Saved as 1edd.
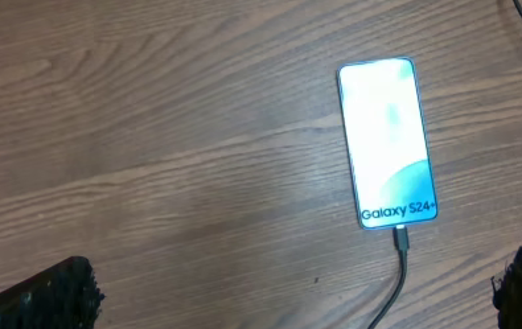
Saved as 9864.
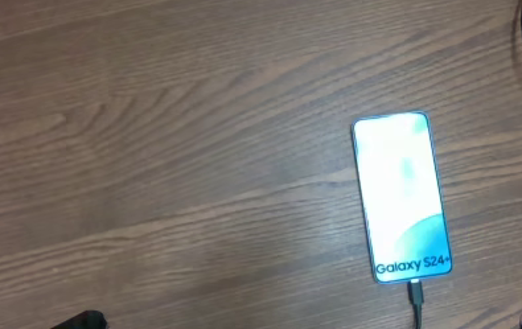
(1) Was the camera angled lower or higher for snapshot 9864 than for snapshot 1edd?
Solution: Higher
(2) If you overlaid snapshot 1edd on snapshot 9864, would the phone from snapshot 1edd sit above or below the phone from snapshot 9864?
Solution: Above
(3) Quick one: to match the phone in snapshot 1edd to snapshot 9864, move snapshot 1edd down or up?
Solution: Down
